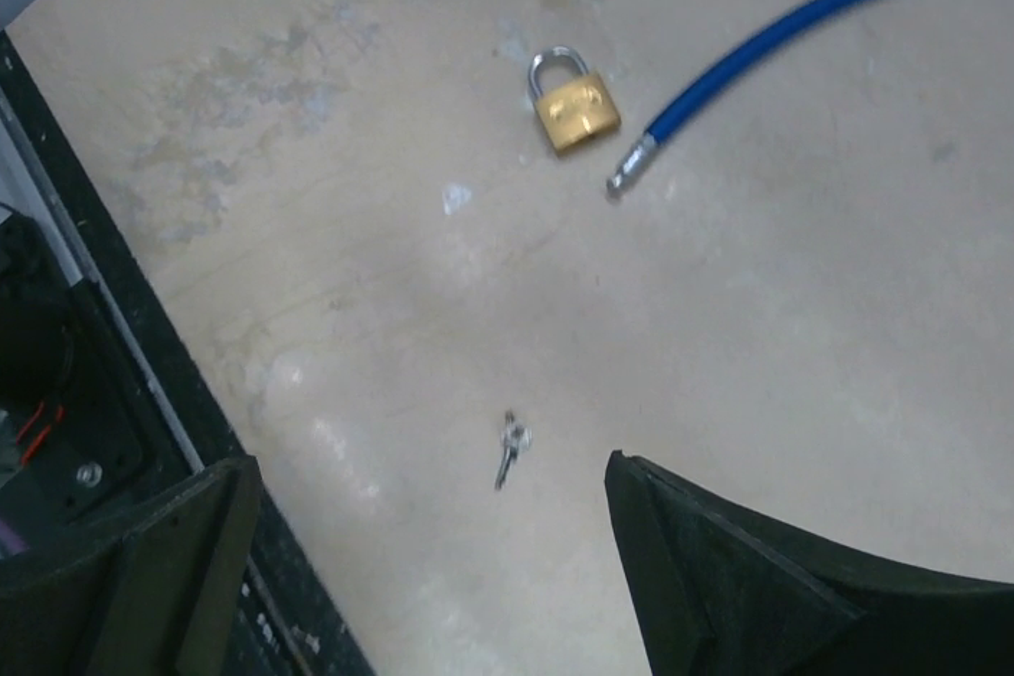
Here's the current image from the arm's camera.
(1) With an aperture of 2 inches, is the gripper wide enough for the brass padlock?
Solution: yes
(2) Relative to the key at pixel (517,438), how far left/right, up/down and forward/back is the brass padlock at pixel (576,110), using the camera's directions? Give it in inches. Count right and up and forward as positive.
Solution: 1.2, 6.6, 0.3
